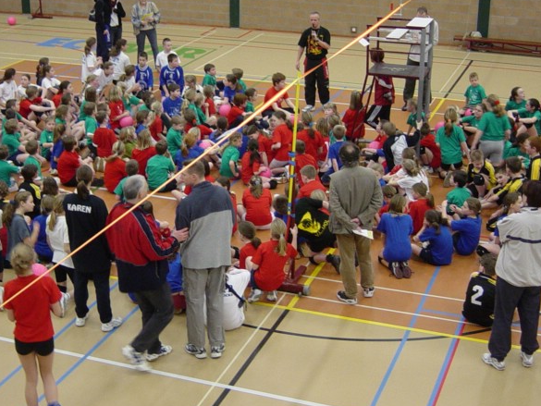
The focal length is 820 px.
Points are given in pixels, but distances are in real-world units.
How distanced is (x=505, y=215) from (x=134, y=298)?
4.80 meters

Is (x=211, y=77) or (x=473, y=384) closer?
(x=473, y=384)

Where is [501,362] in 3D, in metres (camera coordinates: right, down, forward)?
(2.10, 1.46, 7.54)

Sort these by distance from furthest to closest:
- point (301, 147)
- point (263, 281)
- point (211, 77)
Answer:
point (211, 77), point (301, 147), point (263, 281)

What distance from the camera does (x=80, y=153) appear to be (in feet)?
39.6

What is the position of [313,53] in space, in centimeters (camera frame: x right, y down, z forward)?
(80, -275, 1499)

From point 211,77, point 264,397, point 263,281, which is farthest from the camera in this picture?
point 211,77

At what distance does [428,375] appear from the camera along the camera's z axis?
748 centimetres

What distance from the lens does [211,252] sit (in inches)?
283

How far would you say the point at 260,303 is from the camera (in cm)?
867

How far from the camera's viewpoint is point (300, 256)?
966 centimetres

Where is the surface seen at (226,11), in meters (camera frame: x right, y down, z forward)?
(-1.21, -5.23, 22.28)

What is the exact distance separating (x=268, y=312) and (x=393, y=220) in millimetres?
1800

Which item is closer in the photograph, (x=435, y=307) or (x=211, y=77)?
(x=435, y=307)

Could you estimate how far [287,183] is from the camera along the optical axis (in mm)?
11555

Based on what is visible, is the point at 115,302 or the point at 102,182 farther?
the point at 102,182

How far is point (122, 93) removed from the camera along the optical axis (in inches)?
538

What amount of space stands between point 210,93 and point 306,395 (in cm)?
744

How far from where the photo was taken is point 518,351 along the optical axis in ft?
25.7

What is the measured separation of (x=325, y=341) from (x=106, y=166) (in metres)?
4.85

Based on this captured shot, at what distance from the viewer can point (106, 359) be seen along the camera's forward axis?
767 centimetres

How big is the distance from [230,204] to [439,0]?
14.5 m

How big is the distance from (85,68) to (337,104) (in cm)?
486
